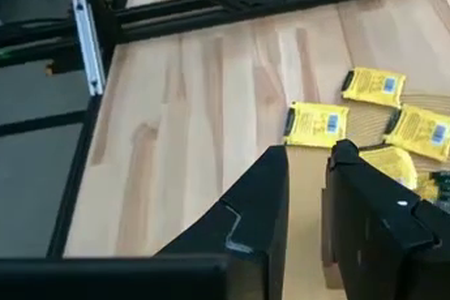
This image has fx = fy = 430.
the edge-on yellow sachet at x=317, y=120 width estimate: 3 in
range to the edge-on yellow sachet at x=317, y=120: 21 in
